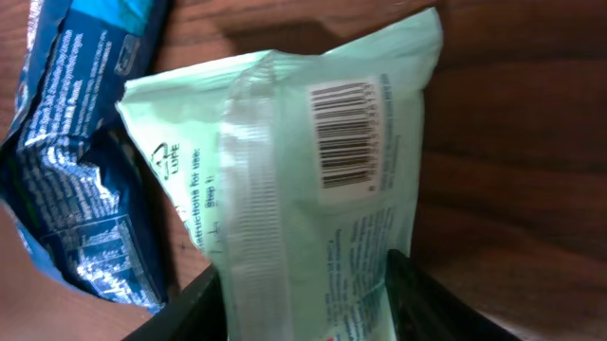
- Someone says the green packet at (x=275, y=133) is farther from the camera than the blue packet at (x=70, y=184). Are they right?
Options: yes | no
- no
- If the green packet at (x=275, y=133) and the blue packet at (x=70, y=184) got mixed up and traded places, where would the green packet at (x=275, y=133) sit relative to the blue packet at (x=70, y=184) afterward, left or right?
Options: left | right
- left
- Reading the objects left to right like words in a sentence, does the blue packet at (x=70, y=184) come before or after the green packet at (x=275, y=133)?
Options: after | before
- before
